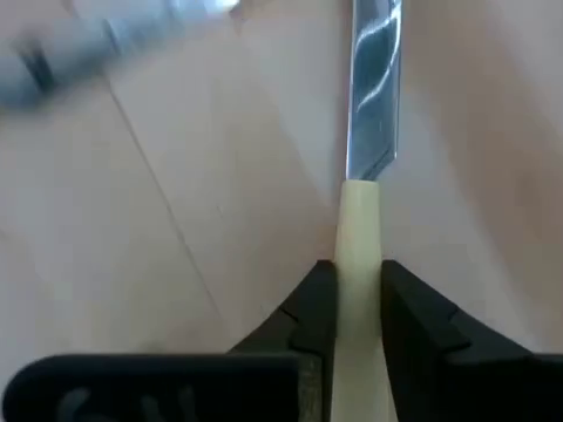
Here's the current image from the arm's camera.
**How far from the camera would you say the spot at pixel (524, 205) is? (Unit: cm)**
11.9 centimeters.

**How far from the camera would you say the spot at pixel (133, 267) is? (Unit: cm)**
12.3 centimeters.

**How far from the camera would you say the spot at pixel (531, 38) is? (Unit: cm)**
12.2 centimeters.

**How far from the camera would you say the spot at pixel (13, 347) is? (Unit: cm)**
12.4 centimeters.

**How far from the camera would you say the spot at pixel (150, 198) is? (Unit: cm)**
12.5 centimeters.

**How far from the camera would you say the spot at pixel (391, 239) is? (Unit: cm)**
12.0 centimeters.

